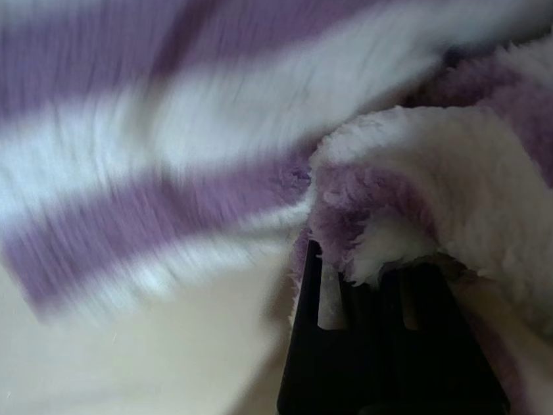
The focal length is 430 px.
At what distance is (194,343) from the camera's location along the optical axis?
16.0 centimetres

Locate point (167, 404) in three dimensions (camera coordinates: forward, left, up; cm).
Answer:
(16.2, 4.0, -7.4)

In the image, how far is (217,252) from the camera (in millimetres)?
146

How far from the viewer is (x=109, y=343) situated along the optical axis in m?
0.161

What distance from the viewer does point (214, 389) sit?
0.161m

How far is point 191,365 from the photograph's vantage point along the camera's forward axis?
161mm

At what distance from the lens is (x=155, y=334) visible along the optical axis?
0.160 meters

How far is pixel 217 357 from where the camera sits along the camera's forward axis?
160 millimetres

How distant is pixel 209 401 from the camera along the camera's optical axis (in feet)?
0.529

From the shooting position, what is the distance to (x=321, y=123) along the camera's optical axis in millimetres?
126
